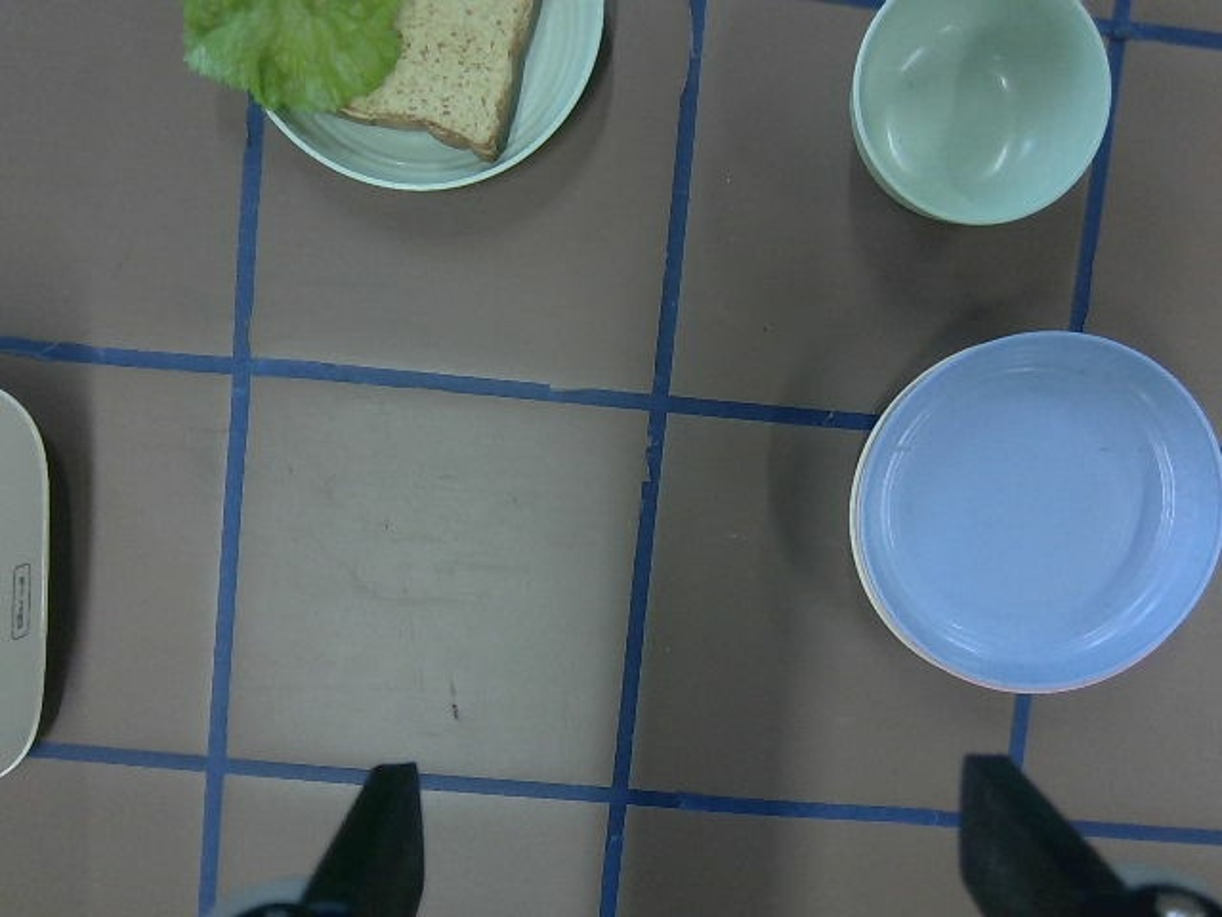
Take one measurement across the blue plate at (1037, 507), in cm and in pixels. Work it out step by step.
Actual size ~ 20.3 cm
Edges: (1036, 333), (1036, 690)
Size in the image = 690 - 333 = 357 px
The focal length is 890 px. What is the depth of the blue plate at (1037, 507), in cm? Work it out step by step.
Distance from the camera = focal length * actual size / size in the image = 890 * 20.3 / 357 = 50.6 cm
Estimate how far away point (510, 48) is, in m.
0.474
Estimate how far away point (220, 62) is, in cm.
45.4
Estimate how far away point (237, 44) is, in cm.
45.4
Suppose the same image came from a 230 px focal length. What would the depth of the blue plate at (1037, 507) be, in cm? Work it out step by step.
Distance from the camera = focal length * actual size / size in the image = 230 * 20.3 / 357 = 13.1 cm
